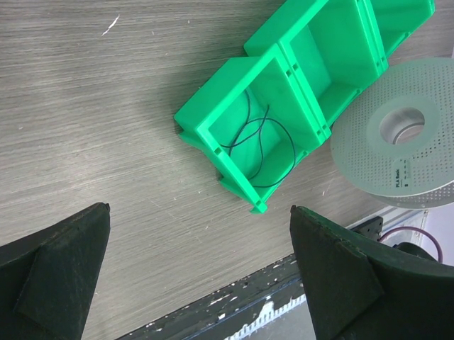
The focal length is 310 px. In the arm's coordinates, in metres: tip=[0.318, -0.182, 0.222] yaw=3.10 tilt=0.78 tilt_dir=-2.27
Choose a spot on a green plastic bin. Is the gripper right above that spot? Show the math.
Green plastic bin: pixel (274, 90)
Spot straight below the gripper: (101, 141)
Gap right in the picture ≈ 0.184 m
Gap up in the picture ≈ 0.050 m
Picture right, in the arm's axes = (cos(yaw), sin(yaw)) = (cos(3.10), sin(3.10)) = (-0.999, 0.042)
Picture up, in the arm's axes = (-sin(yaw), cos(yaw)) = (-0.042, -0.999)
Move = gap right * picture right + gap up * picture up = 0.184 * (-0.999, 0.042) + 0.050 * (-0.042, -0.999) = (-0.186, -0.042) m
Goal = tip + move = (0.318, -0.182) + (-0.186, -0.042) = (0.132, -0.224) m
Length of the move = sqrt((-0.186)^2 + (-0.042)^2) = 0.191 m
Lined up (within 0.02 m)? 0.191 >= 0.02, so no
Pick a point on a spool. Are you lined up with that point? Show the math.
Spool: pixel (416, 173)
Spot straight below the gripper: (101, 141)
Gap right in the picture ≈ 0.325 m
Gap up in the picture ≈ -0.045 m
Picture right, in the arm's axes = (cos(yaw), sin(yaw)) = (cos(3.10), sin(3.10)) = (-0.999, 0.042)
Picture up, in the arm's axes = (-sin(yaw), cos(yaw)) = (-0.042, -0.999)
Move = gap right * picture right + gap up * picture up = 0.325 * (-0.999, 0.042) + (-0.045) * (-0.042, -0.999) = (-0.323, 0.059) m
Goal = tip + move = (0.318, -0.182) + (-0.323, 0.059) = (-0.005, -0.123) m
Length of the move = sqrt((-0.323)^2 + 0.059^2) = 0.328 m
Lined up (within 0.02 m)? 0.328 >= 0.02, so no
